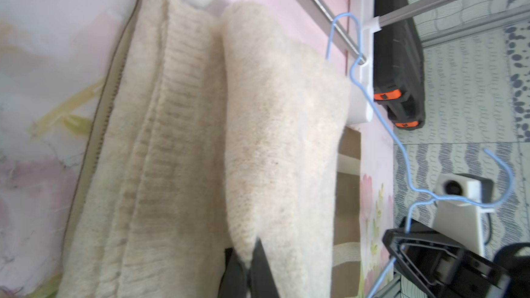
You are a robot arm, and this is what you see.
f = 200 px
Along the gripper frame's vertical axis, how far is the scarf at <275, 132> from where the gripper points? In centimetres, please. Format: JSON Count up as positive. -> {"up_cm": 4.3}
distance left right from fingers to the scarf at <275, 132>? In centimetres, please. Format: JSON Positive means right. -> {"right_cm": 1.3}
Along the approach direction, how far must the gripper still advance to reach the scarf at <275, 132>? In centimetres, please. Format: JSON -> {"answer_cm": 2.8}
